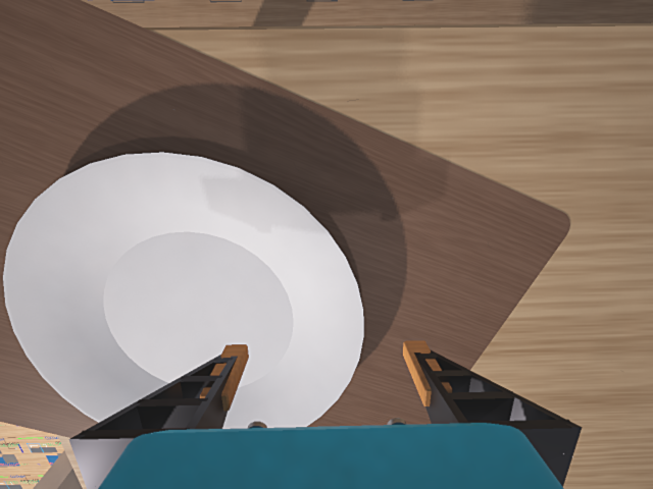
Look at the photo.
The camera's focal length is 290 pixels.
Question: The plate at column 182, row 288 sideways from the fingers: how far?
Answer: 109 mm to the left

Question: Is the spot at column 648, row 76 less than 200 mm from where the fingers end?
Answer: nope

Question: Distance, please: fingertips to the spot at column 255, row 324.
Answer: about 120 mm

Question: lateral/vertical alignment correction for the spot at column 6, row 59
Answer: 189 mm to the left; 139 mm up

